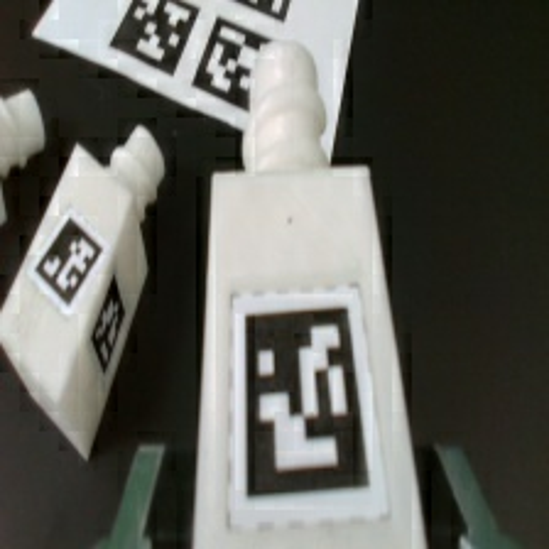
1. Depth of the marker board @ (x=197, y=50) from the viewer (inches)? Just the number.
10.7
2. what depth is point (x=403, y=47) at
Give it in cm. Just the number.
28.9
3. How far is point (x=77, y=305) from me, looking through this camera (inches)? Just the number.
6.3
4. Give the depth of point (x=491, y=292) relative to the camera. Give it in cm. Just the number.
22.1
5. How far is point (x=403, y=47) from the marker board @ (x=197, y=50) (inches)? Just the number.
5.9
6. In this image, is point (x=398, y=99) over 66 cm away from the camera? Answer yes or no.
no
